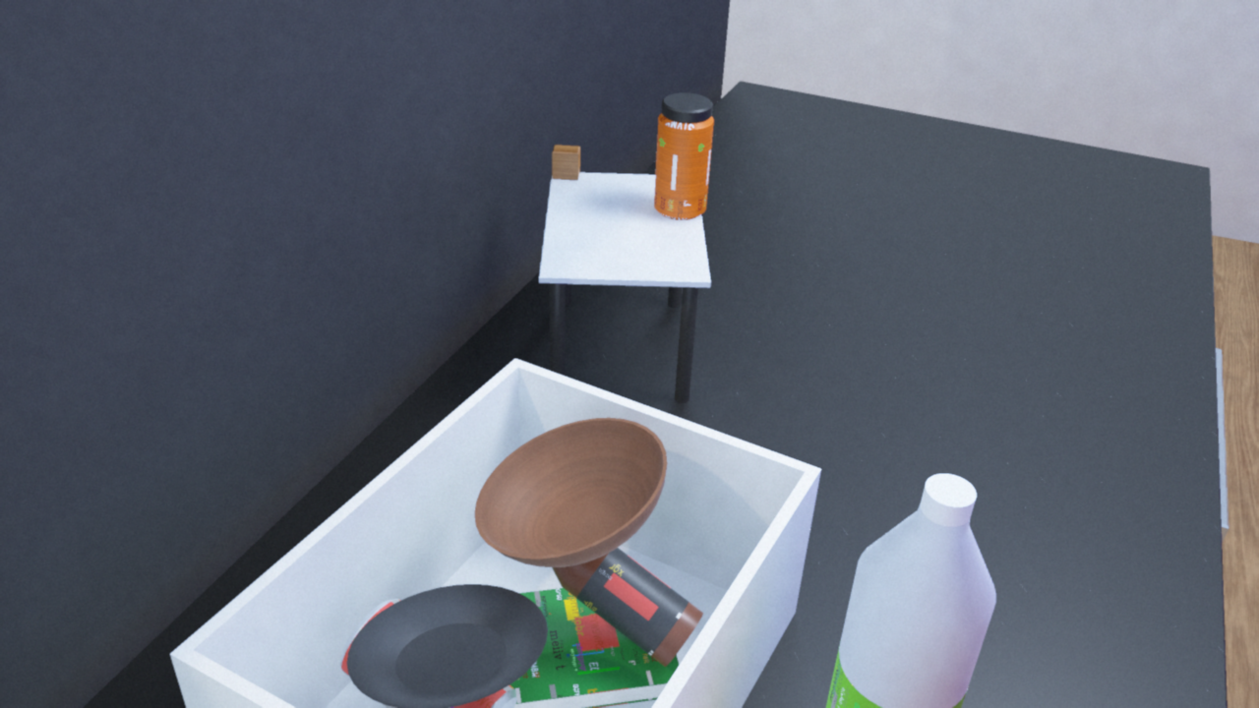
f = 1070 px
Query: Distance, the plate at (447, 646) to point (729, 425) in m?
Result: 0.508 m.
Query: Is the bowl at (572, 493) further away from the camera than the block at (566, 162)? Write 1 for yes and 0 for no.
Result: 0
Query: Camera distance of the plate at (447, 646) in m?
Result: 0.770 m.
